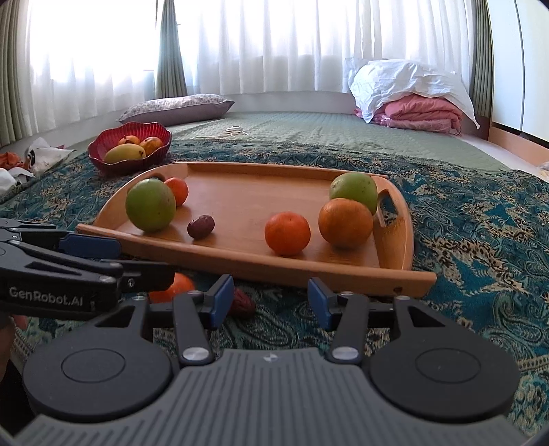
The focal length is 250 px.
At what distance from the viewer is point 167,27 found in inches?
52.19

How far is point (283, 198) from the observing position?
1.125 ft

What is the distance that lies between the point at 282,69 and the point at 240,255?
1.659 metres

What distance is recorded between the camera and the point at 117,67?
1180mm

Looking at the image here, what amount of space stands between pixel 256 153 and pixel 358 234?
41.5cm

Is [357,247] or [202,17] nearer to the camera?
[357,247]

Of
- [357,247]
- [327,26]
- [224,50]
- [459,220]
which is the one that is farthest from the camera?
[224,50]

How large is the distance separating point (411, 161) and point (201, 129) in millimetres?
830

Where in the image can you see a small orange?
(177, 190)

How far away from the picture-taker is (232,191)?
0.365m

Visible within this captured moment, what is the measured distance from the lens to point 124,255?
0.238 metres

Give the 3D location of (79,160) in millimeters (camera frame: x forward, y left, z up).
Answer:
(665, 641, 194)

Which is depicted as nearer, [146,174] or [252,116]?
[146,174]

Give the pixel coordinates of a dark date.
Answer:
(244, 304)

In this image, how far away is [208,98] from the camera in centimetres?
132.2

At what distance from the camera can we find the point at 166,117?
1.270 meters

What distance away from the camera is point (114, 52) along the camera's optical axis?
44.25 inches

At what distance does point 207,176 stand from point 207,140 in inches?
12.83

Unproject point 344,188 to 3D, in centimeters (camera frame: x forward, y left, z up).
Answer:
(25.8, -7.6, 3.2)
